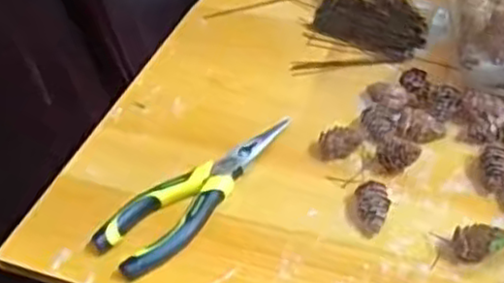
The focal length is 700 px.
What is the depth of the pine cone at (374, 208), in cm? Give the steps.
Edges: (372, 179), (372, 236)
True size ≈ 3.9 cm
Size in pixels = 236 - 179 = 57 px
Depth = focal length · true size / size in pixels = 700 · 3.9 / 57 = 47.9 cm
